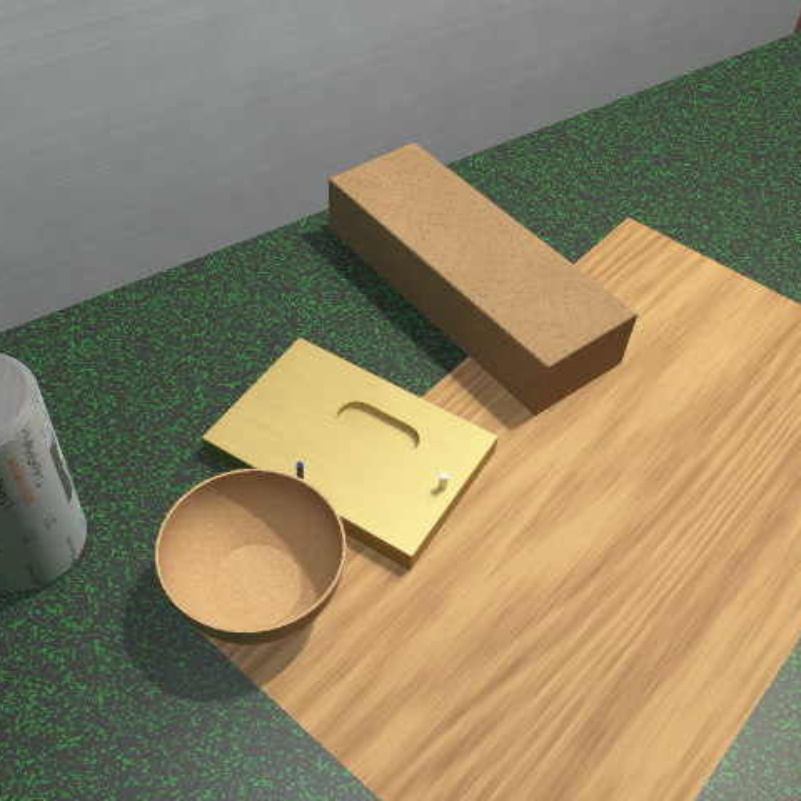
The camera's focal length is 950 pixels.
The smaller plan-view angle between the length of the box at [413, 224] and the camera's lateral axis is 52 deg.
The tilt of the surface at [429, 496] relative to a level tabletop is 1 deg.
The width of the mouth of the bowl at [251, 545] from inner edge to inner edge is 9.1 centimeters.
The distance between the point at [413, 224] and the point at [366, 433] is 15.5 centimeters.
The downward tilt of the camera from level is 50 deg.
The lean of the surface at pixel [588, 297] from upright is 90 deg.
